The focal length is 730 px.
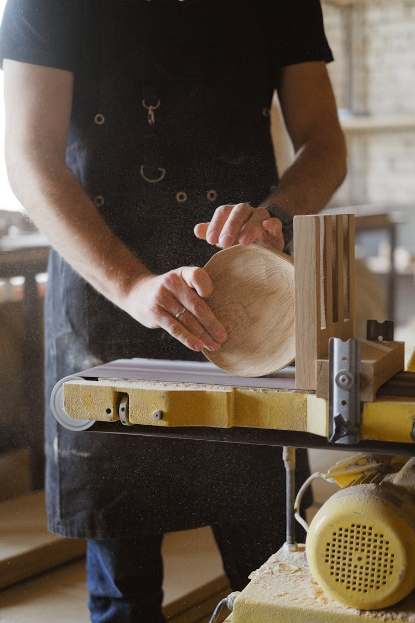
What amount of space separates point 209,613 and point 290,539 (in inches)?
12.4

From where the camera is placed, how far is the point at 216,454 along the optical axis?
1.46 meters

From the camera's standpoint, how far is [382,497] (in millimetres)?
909

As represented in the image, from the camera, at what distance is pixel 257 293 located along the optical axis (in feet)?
3.63

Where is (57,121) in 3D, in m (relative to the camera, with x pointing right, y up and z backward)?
(-0.28, 0.35, -1.35)

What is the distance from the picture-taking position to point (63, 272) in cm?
144

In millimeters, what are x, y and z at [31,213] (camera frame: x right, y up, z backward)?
(-339, 188, -1406)

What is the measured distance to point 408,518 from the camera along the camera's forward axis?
908 mm

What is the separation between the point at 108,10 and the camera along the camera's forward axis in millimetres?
1356

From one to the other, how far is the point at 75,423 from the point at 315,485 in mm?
514

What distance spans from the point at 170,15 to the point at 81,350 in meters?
0.66

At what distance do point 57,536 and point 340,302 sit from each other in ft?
2.86

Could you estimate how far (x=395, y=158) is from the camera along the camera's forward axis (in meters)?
1.29

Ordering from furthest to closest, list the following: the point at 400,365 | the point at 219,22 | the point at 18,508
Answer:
1. the point at 18,508
2. the point at 219,22
3. the point at 400,365

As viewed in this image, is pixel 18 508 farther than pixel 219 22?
Yes

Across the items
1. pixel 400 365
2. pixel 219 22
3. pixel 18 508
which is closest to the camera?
pixel 400 365

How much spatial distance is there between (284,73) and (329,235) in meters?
0.49

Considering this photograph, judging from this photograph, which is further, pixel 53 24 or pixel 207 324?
pixel 53 24

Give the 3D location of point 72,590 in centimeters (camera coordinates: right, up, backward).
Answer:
(-28, -58, -153)

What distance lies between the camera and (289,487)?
1302 millimetres

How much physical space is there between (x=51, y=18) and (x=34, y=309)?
566 mm

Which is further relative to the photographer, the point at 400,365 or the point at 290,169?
the point at 290,169

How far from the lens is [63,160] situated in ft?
4.47
